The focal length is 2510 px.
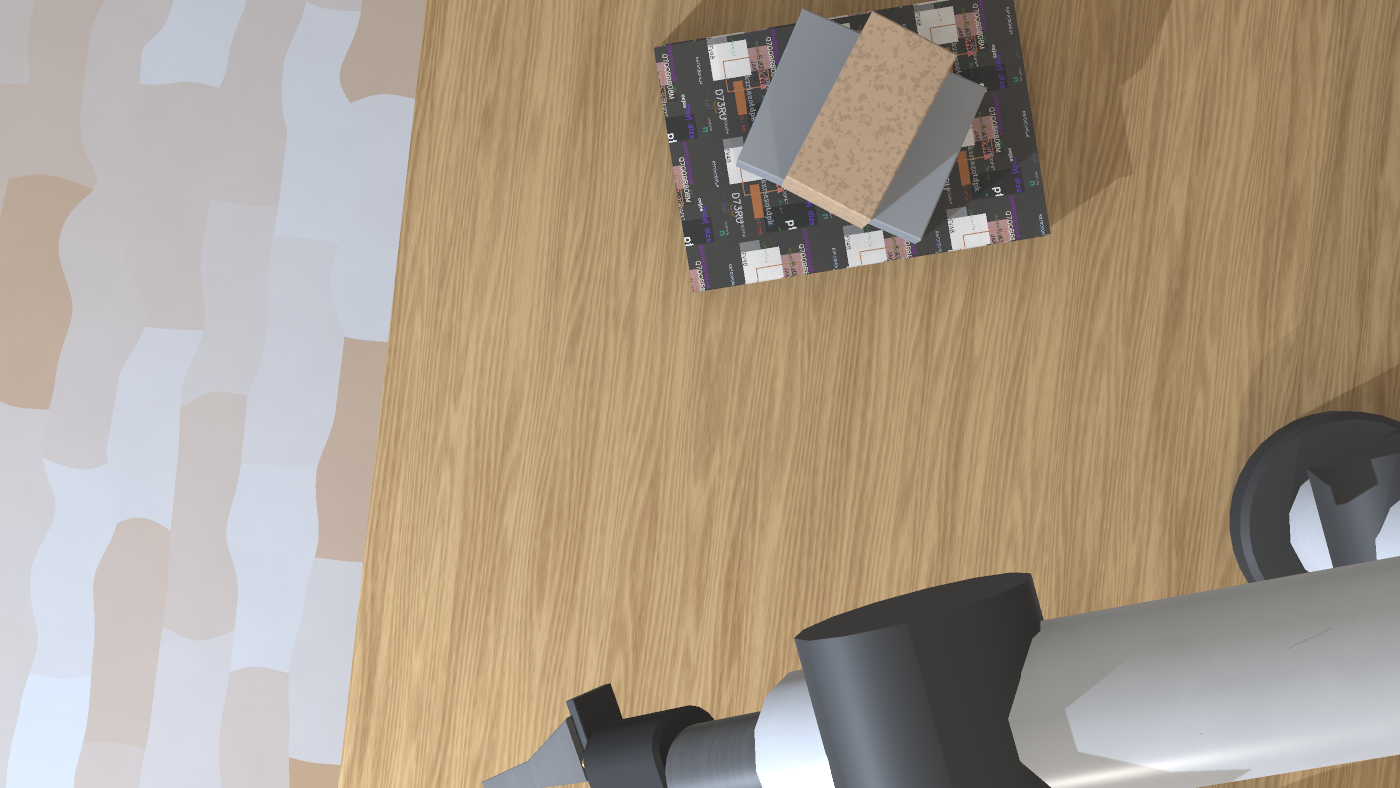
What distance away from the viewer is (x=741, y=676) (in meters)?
1.362

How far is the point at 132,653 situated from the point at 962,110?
1039 mm

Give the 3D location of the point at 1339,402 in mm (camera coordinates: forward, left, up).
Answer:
(1360, -346, -5)

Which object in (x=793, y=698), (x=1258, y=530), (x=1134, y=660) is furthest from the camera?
(x=1258, y=530)

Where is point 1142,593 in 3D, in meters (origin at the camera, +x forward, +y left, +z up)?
(1.361, -0.240, -0.108)

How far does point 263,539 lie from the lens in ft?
6.764

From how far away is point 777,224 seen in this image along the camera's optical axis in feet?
4.380

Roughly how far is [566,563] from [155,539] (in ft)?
2.609

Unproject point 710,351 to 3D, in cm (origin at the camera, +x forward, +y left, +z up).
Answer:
(135.9, -0.6, 2.3)

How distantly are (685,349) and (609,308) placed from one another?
4.7 cm

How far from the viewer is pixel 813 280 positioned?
1359 mm

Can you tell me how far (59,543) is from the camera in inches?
81.17

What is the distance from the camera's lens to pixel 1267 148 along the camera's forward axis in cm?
135.8

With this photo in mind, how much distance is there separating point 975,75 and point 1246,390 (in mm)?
226

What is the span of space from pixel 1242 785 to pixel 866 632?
540 mm

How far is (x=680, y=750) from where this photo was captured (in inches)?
40.26

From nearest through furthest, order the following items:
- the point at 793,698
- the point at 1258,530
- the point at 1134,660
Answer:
the point at 1134,660
the point at 793,698
the point at 1258,530

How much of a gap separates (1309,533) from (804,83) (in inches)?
13.64

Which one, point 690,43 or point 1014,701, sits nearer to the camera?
point 1014,701

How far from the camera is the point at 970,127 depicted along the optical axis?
52.54 inches

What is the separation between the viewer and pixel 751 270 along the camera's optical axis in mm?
1335

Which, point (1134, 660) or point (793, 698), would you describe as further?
point (793, 698)
